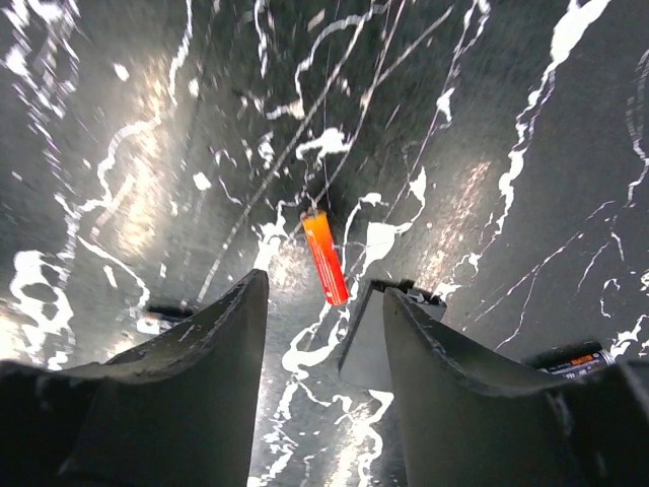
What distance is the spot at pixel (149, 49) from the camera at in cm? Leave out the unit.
14.4
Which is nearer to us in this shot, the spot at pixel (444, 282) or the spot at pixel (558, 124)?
spot at pixel (558, 124)
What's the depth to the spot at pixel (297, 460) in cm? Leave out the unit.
23.6
